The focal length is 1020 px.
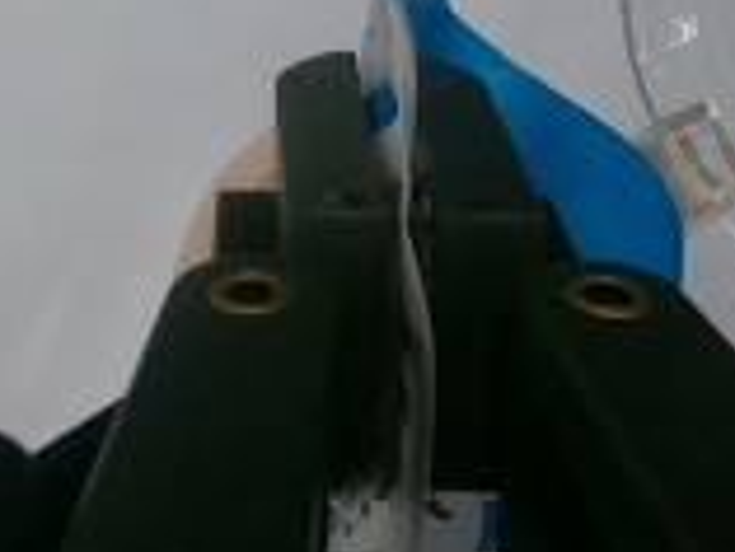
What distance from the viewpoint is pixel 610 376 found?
7.3 cm

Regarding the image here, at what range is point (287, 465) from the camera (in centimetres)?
6.3

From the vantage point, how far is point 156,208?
0.257 meters

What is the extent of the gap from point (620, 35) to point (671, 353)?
0.227 m

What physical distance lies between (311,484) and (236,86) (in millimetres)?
218

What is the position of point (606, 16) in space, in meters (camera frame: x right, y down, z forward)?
(0.067, -0.074, 0.285)

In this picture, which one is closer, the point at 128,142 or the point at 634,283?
the point at 634,283

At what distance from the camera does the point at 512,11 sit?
0.926 feet

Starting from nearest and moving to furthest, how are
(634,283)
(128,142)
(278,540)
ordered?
(278,540) → (634,283) → (128,142)

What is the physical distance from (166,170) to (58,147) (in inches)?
1.12

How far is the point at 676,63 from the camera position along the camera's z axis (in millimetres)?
156

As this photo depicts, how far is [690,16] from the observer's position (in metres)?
0.151

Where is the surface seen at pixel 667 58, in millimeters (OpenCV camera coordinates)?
(46, -33, 156)

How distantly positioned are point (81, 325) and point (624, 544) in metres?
0.203

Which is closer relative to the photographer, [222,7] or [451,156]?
[451,156]

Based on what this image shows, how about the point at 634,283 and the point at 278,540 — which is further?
the point at 634,283

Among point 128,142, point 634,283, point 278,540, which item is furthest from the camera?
point 128,142

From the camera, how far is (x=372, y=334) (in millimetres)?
91

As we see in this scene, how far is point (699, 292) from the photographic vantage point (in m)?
0.275

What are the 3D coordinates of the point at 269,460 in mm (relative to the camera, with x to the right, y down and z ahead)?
(-6, 11, 63)

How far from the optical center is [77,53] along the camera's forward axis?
0.262 metres

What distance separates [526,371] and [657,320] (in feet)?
0.035
